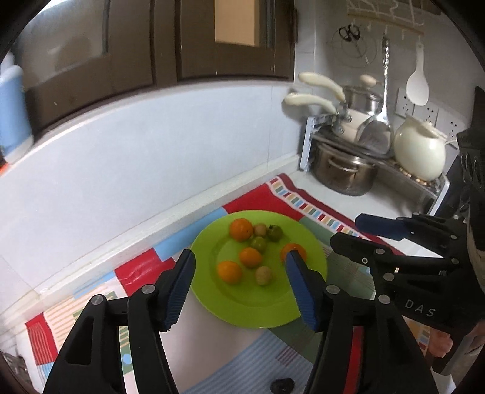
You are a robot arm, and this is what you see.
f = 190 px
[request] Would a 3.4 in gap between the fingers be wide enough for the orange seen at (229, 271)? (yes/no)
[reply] Yes.
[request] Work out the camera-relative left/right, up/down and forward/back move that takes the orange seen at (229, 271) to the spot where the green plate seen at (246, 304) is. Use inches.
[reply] right: 0.9 / down: 1.7 / back: 0.7
